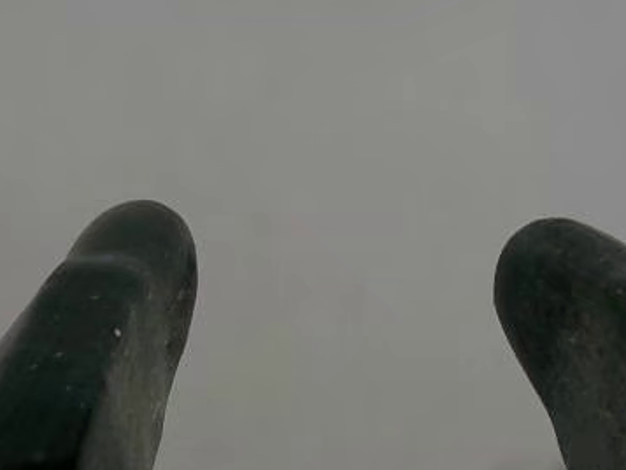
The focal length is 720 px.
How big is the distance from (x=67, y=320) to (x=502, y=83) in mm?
160

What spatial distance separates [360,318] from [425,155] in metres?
0.076

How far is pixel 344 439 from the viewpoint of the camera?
0.323 metres

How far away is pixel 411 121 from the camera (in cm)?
20.6

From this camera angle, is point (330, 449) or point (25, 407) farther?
point (330, 449)

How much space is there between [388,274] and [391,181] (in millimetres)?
42

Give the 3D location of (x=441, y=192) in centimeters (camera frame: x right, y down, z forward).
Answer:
(4.0, -1.4, 22.6)

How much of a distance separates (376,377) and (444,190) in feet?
0.321

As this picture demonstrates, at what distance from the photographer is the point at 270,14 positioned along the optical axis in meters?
0.178

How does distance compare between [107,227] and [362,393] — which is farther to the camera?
[362,393]

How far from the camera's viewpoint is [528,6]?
0.598 ft

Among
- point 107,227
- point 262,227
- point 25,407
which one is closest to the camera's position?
point 25,407

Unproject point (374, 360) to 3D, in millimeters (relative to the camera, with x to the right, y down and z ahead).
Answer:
(23, 48, 283)

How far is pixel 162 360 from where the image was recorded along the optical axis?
0.276 feet

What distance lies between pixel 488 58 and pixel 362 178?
52 millimetres

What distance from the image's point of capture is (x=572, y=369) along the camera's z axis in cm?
8.6

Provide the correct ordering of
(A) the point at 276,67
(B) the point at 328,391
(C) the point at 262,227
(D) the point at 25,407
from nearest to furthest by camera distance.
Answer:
(D) the point at 25,407, (A) the point at 276,67, (C) the point at 262,227, (B) the point at 328,391

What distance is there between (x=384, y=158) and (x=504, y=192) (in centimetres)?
4.2

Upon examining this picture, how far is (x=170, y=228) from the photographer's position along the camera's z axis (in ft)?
0.315

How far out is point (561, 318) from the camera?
0.290 feet

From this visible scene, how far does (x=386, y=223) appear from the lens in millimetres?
234

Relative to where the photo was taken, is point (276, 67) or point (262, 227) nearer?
point (276, 67)

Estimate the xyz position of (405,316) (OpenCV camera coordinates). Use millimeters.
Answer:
(34, 30, 266)
